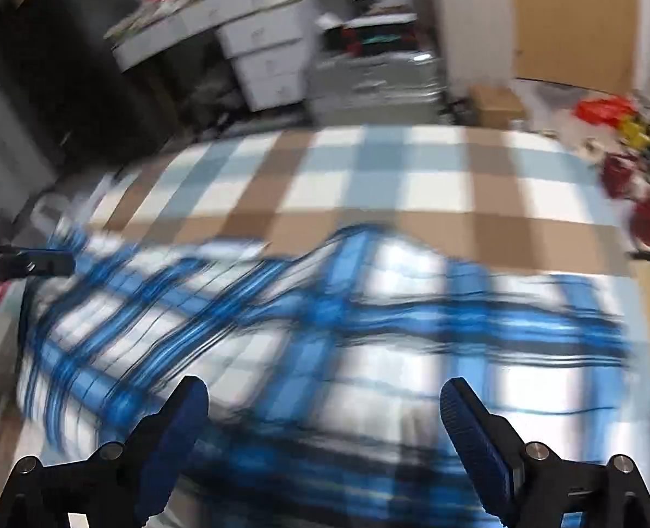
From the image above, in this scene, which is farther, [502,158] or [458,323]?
[502,158]

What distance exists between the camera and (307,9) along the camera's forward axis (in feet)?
3.589

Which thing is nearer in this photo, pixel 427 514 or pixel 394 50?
pixel 427 514

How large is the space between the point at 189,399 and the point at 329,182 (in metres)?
0.294

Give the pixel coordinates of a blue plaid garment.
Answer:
[371,348]

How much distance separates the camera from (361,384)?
15.7cm

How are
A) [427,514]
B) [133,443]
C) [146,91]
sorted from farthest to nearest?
[146,91] > [427,514] > [133,443]

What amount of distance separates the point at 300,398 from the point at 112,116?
6.710 ft

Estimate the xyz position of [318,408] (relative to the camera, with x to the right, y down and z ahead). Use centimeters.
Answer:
(-0.3, 6.8, 15.0)

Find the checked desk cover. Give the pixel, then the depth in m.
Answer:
[371,173], 0.348 m

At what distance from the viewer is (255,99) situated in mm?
1385

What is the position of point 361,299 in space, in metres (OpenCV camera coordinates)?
(0.022, 0.022, 0.204)

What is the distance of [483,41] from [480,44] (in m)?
0.017

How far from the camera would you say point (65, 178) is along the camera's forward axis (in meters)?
2.015

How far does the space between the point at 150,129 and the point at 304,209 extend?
172.6 centimetres

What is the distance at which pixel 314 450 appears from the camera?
0.136m

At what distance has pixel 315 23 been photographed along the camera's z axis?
3.800 feet

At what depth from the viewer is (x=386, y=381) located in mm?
157

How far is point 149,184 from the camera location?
46.7 centimetres
